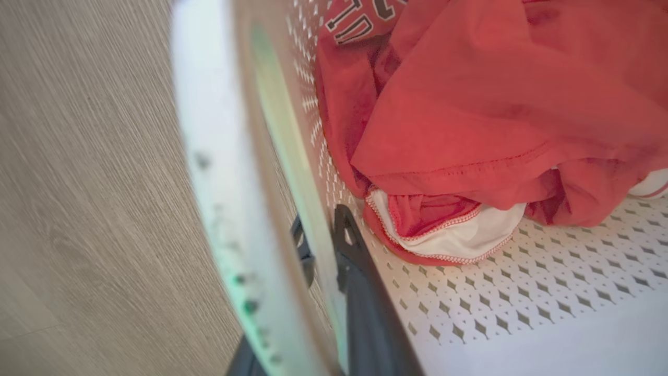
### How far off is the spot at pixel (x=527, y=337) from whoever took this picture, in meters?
0.134 m

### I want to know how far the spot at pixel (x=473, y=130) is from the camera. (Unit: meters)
0.129 m

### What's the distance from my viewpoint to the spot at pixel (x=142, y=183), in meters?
0.214 m

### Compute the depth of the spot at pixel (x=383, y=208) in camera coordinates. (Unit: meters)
0.163 m

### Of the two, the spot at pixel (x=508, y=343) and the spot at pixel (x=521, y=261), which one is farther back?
the spot at pixel (x=521, y=261)

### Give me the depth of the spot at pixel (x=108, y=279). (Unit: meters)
0.242 m

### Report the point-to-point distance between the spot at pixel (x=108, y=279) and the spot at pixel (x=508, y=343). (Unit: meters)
0.334 m

